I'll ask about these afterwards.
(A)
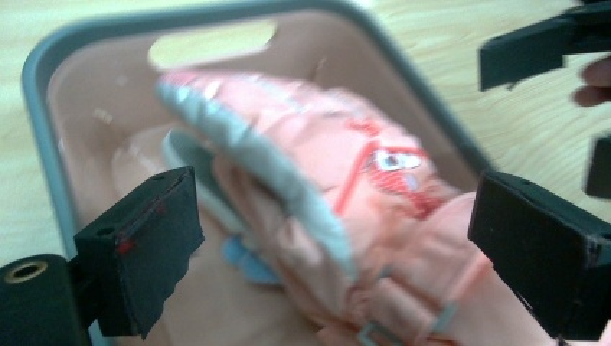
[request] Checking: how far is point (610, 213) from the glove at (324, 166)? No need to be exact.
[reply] It's about 0.35 meters.
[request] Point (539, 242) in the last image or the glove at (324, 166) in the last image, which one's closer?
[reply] Point (539, 242) in the last image, by the look of it.
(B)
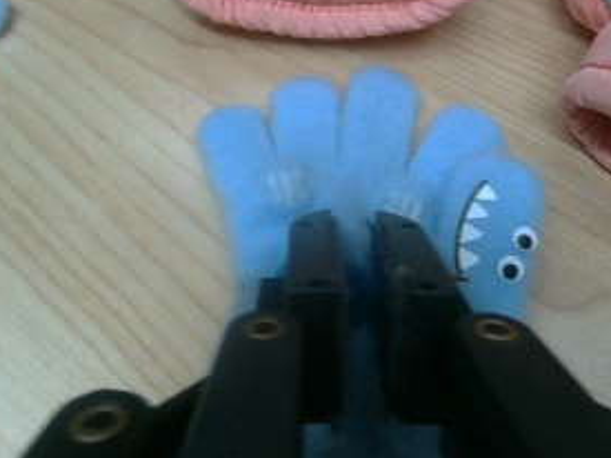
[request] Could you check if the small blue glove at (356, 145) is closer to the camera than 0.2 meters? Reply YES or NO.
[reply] YES
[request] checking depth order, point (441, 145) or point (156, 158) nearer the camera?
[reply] Point (441, 145), it seems.
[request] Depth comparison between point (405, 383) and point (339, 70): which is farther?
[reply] Point (339, 70) is the farther one.
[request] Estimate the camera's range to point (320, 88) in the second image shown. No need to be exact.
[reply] Approximately 0.12 meters.
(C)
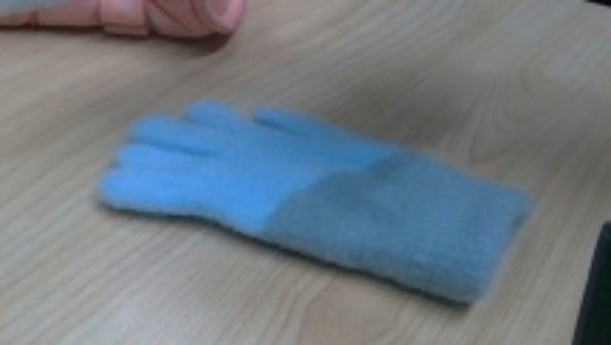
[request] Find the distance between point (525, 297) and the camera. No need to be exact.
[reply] Somewhere near 0.19 meters.
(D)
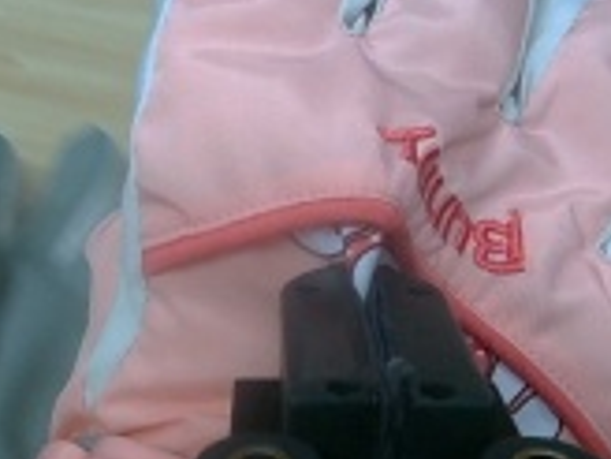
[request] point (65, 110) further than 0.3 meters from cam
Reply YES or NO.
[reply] YES
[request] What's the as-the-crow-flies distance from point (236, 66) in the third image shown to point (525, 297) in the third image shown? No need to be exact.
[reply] It comes to 0.17 meters.
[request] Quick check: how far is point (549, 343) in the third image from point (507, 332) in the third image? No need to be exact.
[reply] About 0.01 meters apart.
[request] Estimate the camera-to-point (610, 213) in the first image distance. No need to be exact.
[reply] It's 0.30 meters away.
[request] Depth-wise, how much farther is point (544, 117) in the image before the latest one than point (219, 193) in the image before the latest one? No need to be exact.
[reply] Something like 0.09 meters.
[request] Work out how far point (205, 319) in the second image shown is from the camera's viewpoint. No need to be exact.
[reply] Close to 0.11 meters.
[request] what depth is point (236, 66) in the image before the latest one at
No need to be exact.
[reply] Its depth is about 0.30 meters.
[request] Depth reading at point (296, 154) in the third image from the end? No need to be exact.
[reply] 0.11 meters or so.
